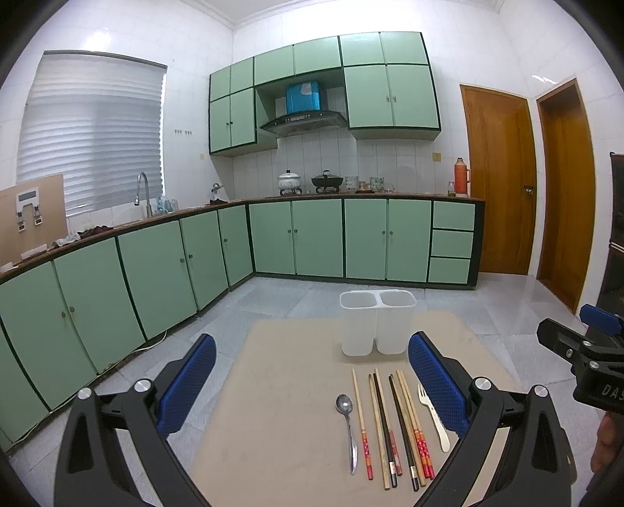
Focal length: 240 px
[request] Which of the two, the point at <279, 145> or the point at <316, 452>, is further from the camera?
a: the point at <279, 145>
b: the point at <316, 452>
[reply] a
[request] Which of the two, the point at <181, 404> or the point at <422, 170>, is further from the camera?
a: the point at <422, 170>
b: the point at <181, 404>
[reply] a
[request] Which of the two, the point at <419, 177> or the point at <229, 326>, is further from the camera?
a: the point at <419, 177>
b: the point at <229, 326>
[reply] a
